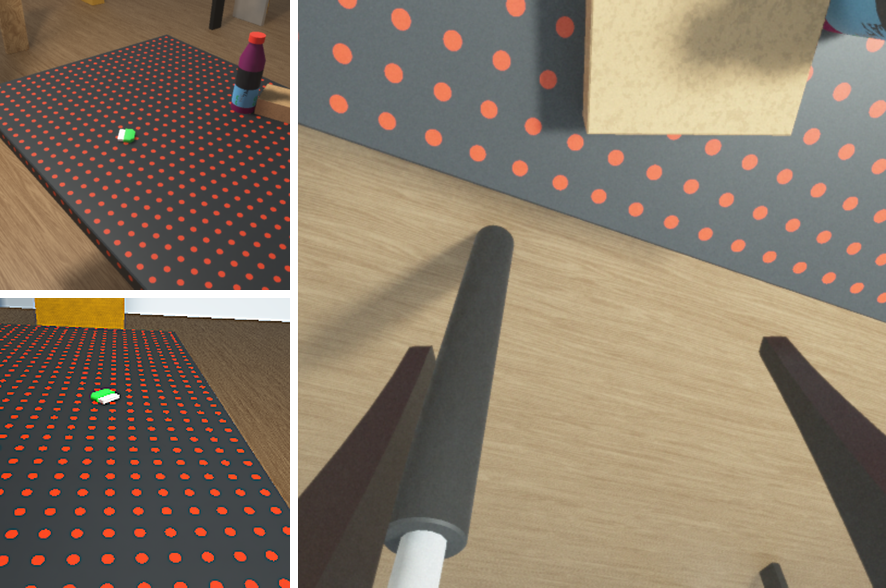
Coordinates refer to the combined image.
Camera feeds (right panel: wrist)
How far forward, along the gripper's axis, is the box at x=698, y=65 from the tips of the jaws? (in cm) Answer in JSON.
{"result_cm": 10.9}

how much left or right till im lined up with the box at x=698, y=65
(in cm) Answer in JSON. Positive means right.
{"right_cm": 5.0}

